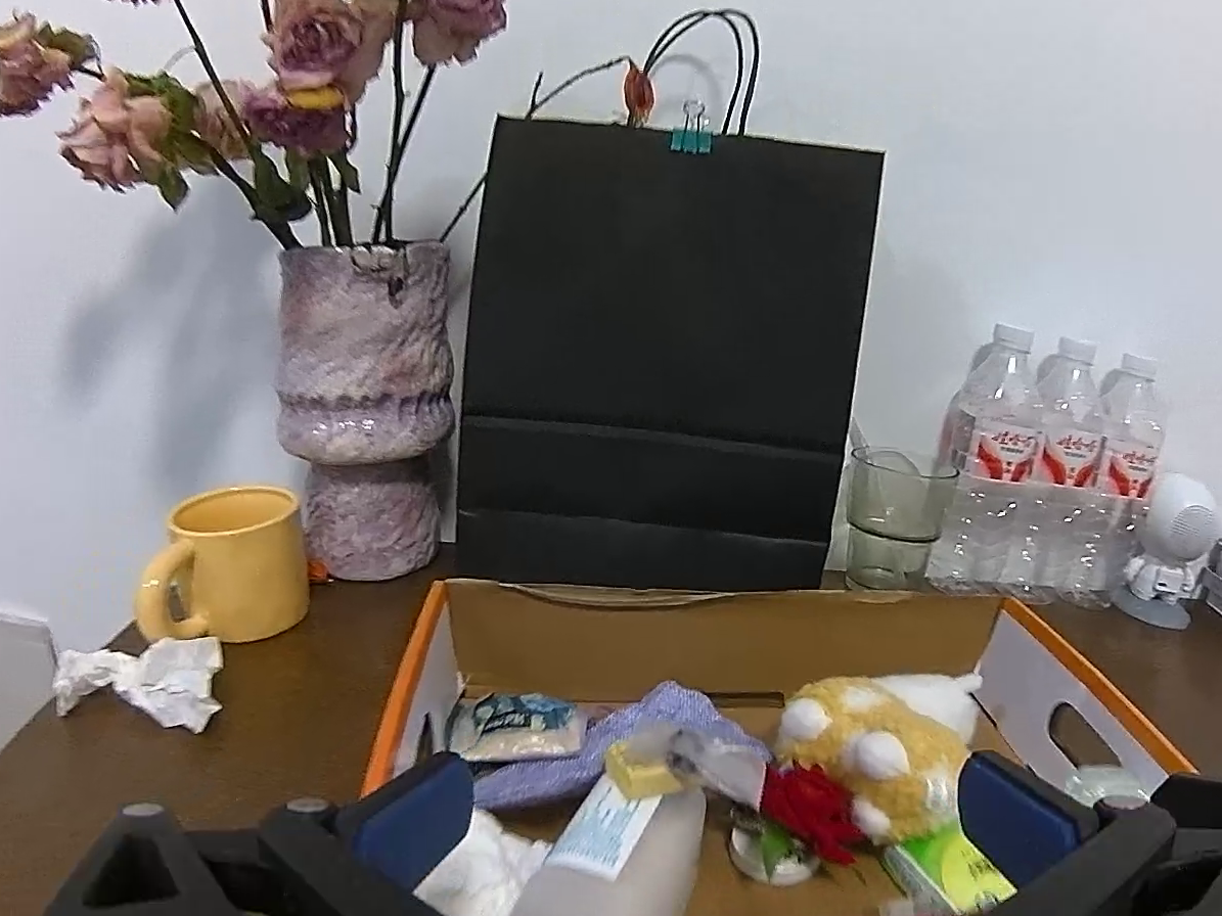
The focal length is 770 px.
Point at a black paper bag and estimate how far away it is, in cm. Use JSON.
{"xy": [666, 357], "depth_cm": 47.0}
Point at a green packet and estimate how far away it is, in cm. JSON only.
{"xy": [957, 873], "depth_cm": 28.9}
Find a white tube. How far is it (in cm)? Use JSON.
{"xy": [620, 858], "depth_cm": 22.2}
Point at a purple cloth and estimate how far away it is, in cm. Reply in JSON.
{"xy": [539, 779], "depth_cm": 32.3}
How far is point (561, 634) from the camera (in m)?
0.39
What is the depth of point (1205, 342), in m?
0.58
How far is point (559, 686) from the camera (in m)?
0.40
